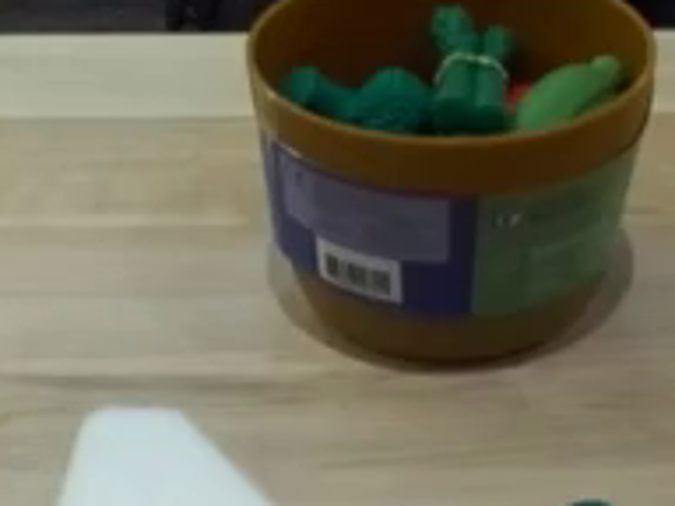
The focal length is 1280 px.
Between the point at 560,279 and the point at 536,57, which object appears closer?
the point at 560,279

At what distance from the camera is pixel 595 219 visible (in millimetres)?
422

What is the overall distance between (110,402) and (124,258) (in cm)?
8.5

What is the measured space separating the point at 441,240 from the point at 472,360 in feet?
0.209

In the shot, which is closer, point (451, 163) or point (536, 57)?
point (451, 163)

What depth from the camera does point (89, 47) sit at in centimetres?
67.0

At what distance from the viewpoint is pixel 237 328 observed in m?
0.474

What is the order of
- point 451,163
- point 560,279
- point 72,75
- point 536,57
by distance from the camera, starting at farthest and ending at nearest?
point 72,75
point 536,57
point 560,279
point 451,163

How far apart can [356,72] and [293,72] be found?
0.177 feet

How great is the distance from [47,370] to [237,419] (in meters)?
0.075

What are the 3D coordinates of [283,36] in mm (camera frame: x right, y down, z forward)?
(-19, -78, 466)

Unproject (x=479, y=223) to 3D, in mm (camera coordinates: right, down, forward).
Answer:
(45, -9, 401)

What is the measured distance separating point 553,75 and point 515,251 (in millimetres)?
70

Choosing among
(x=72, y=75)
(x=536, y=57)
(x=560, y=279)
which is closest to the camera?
(x=560, y=279)

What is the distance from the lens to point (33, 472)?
1.371 ft

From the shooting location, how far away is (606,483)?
0.400 meters

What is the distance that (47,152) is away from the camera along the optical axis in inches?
23.05

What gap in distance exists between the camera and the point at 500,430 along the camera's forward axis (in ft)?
1.385

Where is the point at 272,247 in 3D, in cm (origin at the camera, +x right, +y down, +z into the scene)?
(-2.5, -0.2, 51.5)

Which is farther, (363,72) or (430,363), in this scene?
(363,72)

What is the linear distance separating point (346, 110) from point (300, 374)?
0.094 meters

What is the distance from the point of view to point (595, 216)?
0.420 meters

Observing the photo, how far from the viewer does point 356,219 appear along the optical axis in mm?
411
